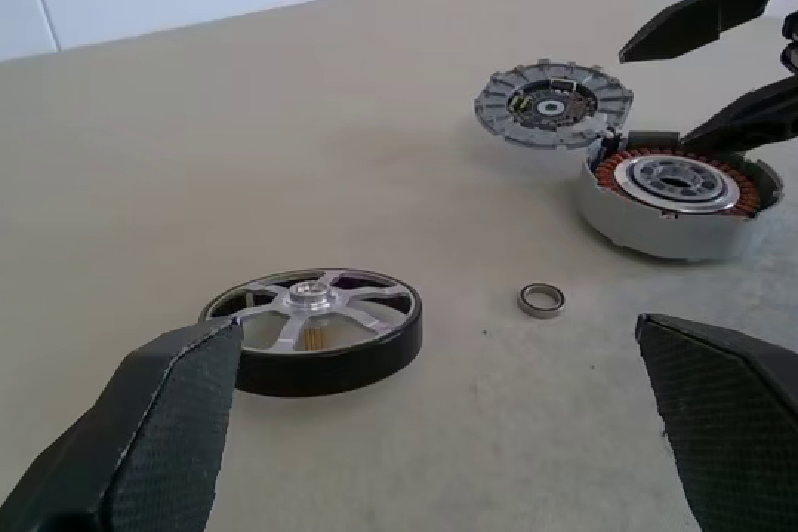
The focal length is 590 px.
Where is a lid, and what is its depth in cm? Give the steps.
Location: (547, 105)
Endpoints: (474, 103), (631, 103)
Apparent size = 631 - 474 = 157 px
Physical size ~ 8.7 cm
Depth = focal length * physical size / apparent size = 590 * 8.7 / 157 = 32.7 cm
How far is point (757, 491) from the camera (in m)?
0.071
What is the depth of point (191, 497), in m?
0.077
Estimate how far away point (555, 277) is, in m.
0.262
